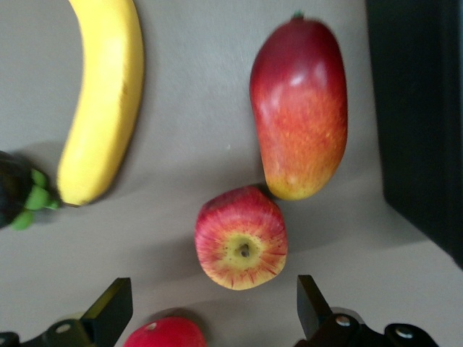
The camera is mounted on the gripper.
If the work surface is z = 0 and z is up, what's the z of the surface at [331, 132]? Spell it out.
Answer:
five centimetres
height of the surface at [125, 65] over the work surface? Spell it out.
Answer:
three centimetres
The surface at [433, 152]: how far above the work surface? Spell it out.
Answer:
seven centimetres
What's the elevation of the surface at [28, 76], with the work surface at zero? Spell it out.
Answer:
zero centimetres
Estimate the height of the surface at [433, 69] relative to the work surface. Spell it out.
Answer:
eight centimetres
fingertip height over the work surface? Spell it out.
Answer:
eight centimetres
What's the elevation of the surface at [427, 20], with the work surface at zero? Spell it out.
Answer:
eight centimetres
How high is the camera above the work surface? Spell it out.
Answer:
twenty-three centimetres
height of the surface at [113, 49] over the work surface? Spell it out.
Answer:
three centimetres
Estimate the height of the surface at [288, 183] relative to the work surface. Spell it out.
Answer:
four centimetres
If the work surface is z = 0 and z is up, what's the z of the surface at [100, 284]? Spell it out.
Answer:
zero centimetres
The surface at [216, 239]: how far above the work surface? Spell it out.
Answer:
six centimetres
